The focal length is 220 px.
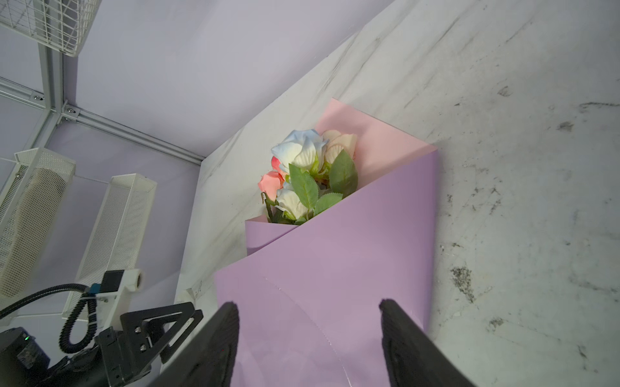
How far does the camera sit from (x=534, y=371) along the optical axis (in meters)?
0.152

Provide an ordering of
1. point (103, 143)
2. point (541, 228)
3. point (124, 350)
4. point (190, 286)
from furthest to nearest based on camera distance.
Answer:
point (103, 143), point (190, 286), point (124, 350), point (541, 228)

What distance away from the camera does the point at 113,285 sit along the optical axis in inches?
12.32

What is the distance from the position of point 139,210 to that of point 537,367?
28.99 inches

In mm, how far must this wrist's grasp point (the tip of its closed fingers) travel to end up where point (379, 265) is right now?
150

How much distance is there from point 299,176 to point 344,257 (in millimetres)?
104

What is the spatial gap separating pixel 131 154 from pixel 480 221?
0.893 meters

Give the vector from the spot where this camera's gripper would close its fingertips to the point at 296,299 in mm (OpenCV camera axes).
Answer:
(-11, 77, 170)

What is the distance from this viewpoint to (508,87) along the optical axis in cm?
20.5

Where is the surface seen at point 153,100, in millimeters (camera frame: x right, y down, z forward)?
(-411, -219, 587)

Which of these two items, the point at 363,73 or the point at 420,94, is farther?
the point at 363,73

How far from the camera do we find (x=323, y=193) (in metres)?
0.289

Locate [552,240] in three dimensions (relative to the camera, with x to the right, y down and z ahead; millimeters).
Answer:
(184, 37, 162)

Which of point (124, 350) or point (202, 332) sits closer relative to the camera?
point (202, 332)

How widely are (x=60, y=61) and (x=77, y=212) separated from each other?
1.142 ft

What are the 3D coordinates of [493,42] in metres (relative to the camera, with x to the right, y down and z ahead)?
(0.194, -0.140, 0.224)

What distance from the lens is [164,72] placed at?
1.652ft

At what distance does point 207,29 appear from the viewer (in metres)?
0.413

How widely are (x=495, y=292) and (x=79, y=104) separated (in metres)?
0.943

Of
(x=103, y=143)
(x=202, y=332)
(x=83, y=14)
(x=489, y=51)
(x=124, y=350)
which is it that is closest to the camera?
(x=202, y=332)

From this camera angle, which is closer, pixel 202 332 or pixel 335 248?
pixel 202 332

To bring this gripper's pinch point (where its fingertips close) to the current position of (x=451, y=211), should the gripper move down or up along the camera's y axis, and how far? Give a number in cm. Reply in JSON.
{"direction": "up", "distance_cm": 2.9}

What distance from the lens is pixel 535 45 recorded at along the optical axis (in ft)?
0.654

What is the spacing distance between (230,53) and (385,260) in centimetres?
46.9

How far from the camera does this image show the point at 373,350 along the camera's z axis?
0.207 metres

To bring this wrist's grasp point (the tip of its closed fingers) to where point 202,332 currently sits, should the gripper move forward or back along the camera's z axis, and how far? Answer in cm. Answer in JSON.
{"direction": "back", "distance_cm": 2.0}

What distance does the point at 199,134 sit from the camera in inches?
27.94
